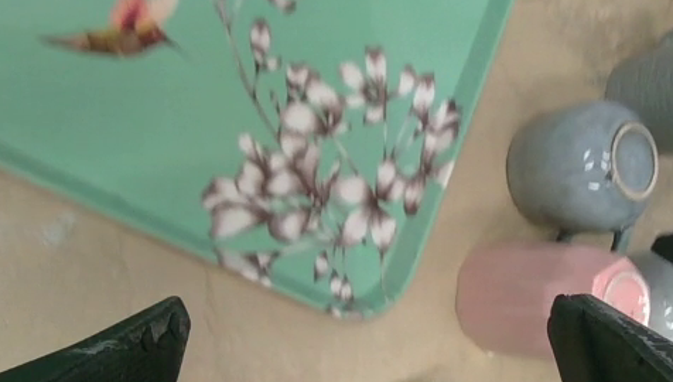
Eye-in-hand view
**Estimate the camera's range to point (611, 2). Report lengths in centimetres. Just the number.**
52.8

**Relative to the camera, is point (249, 251) nearer than point (417, 157)? Return a boolean.**
True

**I want to know how far point (252, 210) is from the camera. Report lengths in centimetres. Just the number.**
35.2

**Point (482, 337) and point (126, 379): which one is nearer to the camera?**
point (126, 379)

**Please tell me the depth of point (291, 235) as seen from the camera. Report lengths in centimetres. Just the number.**
36.2

